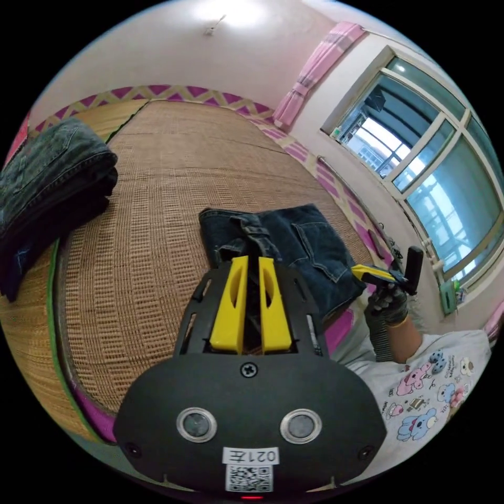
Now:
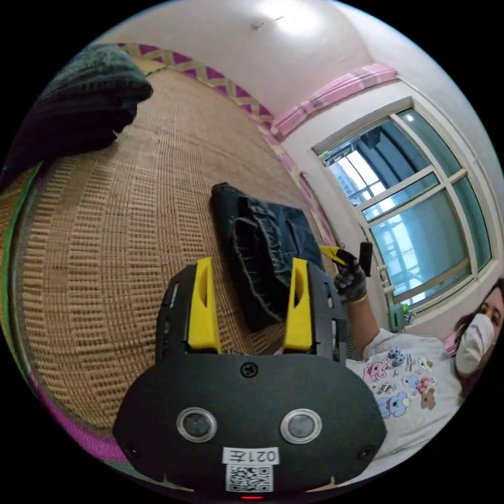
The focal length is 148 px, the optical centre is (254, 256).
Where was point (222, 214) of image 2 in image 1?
[208, 241]
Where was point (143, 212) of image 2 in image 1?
[141, 258]
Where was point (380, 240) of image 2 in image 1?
[420, 209]
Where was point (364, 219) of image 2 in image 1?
[397, 190]
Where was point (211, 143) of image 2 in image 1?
[201, 166]
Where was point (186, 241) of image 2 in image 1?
[179, 274]
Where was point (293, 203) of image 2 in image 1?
[306, 197]
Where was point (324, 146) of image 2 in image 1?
[331, 123]
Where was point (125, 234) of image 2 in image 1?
[130, 279]
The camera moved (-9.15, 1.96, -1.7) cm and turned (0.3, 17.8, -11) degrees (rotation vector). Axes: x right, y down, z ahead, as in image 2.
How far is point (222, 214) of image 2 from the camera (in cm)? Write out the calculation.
Match in image 1: (208, 241)
Lens distortion: small
Corrected for the turn = (208, 241) rotated by (-0.3, -17.8, 11) degrees = (155, 225)
Shift in x = 155 - 222 = -67 px
Pixels from centre = 155 - 254 = -99 px
Depth = (focal length * move right - pixels from centre * move ahead) / shift = (148 * (-9.15) - (-99) * (-1.7)) / (-67) = (-1354.2 - 168.3) / (-67) = -1522.5 / (-67) = 22.7 cm
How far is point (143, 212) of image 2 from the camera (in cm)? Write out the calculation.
Match in image 1: (141, 258)
Lens distortion: too large to triangulate
Estimated depth ~ 15.1 cm
